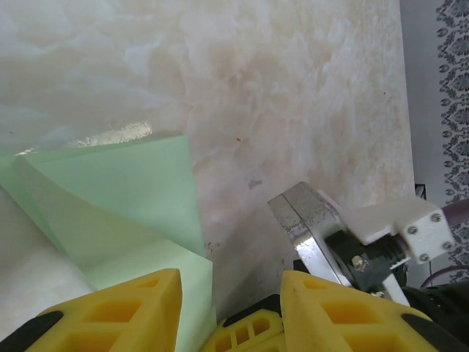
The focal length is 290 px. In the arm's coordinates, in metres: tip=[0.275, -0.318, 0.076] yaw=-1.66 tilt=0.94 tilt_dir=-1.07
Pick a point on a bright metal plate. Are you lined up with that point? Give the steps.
Bright metal plate: at (304, 216)
Where the gripper would land, going straight down: (133, 251)
Offset right in the picture ≈ 0.036 m
Offset up in the picture ≈ 0.019 m
Picture right, in the arm's axes = (cos(yaw), sin(yaw)) = (cos(-1.66), sin(-1.66)) = (-0.089, -0.996)
Picture up, in the arm's axes = (-sin(yaw), cos(yaw)) = (0.996, -0.089)
Move = offset right * picture right + offset up * picture up = 0.036 * (-0.089, -0.996) + 0.019 * (0.996, -0.089) = (0.016, -0.038) m
Goal = tip + move = (0.275, -0.318) + (0.016, -0.038) = (0.291, -0.356) m
Length of the move = sqrt(0.016^2 + (-0.038)^2) = 0.041 m
Lined up (within 0.02 m)? 0.041 >= 0.02, so no
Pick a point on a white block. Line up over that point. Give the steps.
White block: at (406, 223)
Where the gripper would land, going straight down: (133, 251)
Offset right in the picture ≈ 0.048 m
Offset up in the picture ≈ 0.018 m
Picture right, in the arm's axes = (cos(yaw), sin(yaw)) = (cos(-1.66), sin(-1.66)) = (-0.089, -0.996)
Picture up, in the arm's axes = (-sin(yaw), cos(yaw)) = (0.996, -0.089)
Move = offset right * picture right + offset up * picture up = 0.048 * (-0.089, -0.996) + 0.018 * (0.996, -0.089) = (0.014, -0.049) m
Goal = tip + move = (0.275, -0.318) + (0.014, -0.049) = (0.289, -0.367) m
Length of the move = sqrt(0.014^2 + (-0.049)^2) = 0.051 m
Lined up already (within 0.02 m)? 0.051 >= 0.02, so no
